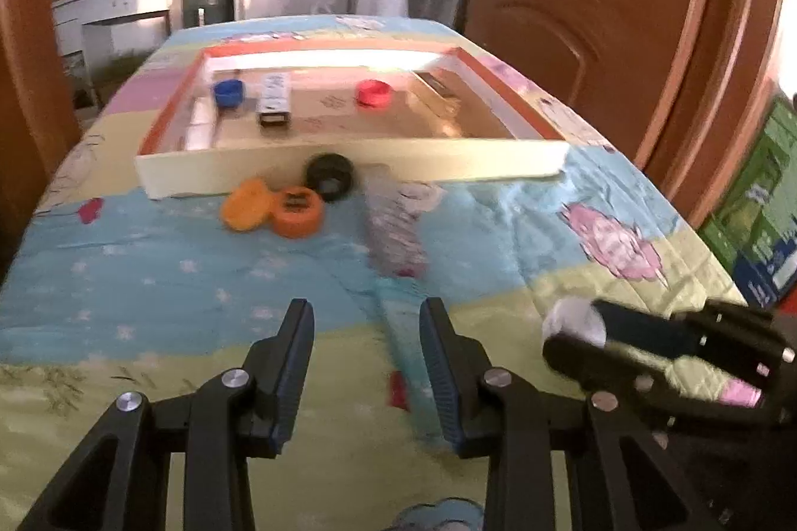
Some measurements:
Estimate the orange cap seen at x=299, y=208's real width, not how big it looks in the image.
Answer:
Roughly 1 inch.
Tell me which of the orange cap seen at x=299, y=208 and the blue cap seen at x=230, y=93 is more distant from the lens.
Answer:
The farther one is the blue cap.
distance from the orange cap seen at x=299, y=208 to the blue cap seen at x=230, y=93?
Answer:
6 inches
